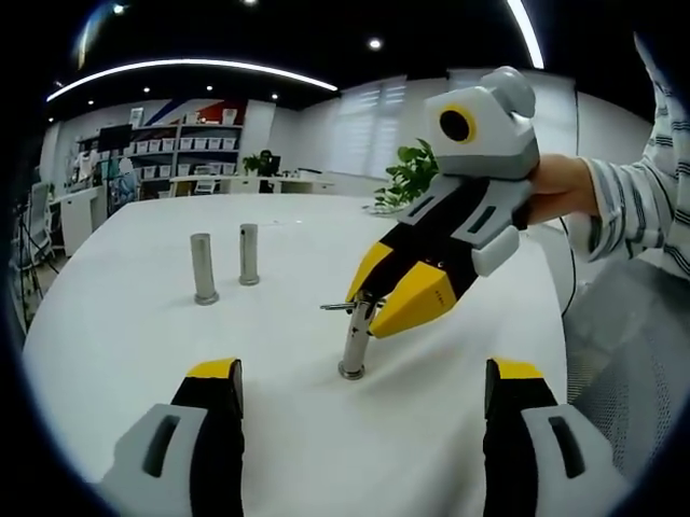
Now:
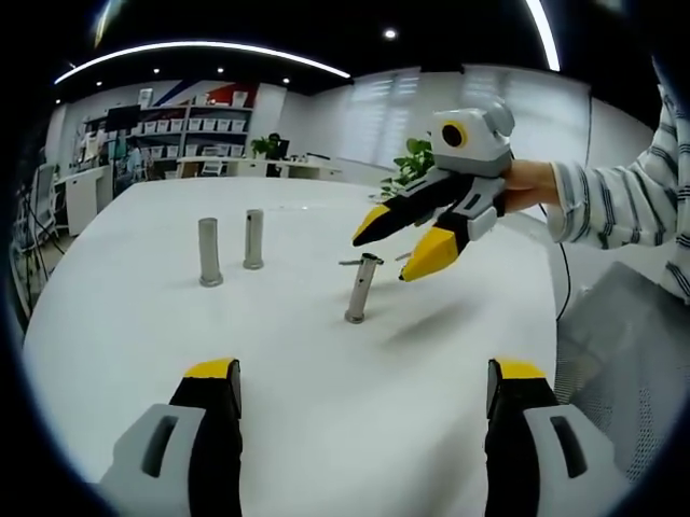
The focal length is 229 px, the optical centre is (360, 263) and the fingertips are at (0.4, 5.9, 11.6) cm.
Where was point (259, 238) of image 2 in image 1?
[254, 253]
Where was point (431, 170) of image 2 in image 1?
[436, 180]
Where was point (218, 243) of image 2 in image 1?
[211, 259]
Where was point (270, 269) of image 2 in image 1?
[266, 285]
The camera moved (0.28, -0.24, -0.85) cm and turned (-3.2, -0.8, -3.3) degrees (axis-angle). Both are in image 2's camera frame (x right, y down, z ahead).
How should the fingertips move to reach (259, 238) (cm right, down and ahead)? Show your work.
In image 1: (254, 253)
Lens distortion: small
Corrected for the turn = (254, 253) rotated by (3.2, 0.8, 3.3) degrees = (258, 234)
Shift in y = 234 - 238 = -4 px, too small to triangulate
Depth by eye ~ 23.5 cm
Right of the camera ~ -11.3 cm
Down from the camera ~ -2.8 cm
Offset = (right, down, depth) - fingertips = (-11.3, -2.8, 23.5) - (0.4, 5.9, 11.6) = (-11.7, -8.7, 11.9) cm
Would closing now pinch that exact spot? no
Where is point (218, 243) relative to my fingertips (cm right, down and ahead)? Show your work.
In image 1: (211, 259)
Lens distortion: too large to triangulate
Depth by eye ~ 19.2 cm
Right of the camera ~ -14.0 cm
Down from the camera ~ -2.0 cm
Offset = (right, down, depth) - fingertips = (-14.0, -2.0, 19.2) - (0.4, 5.9, 11.6) = (-14.4, -7.9, 7.6) cm
Would closing now pinch that exact spot? no
